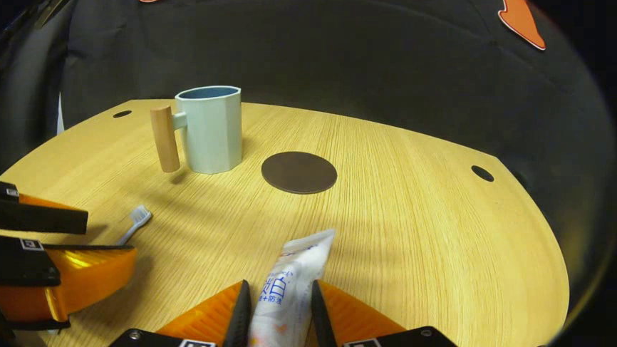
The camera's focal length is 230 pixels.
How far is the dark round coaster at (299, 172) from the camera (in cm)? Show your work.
Real size ≈ 8.9 cm
Edge pixels: (261, 169), (337, 176)
Size in the image = √((337 - 261)² + (176 - 169)²) = 76 px
Depth = focal length × real size / size in the image = 230 × 8.9 / 76 = 26.9 cm
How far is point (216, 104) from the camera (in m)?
0.202
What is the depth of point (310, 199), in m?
0.226
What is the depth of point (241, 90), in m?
0.491
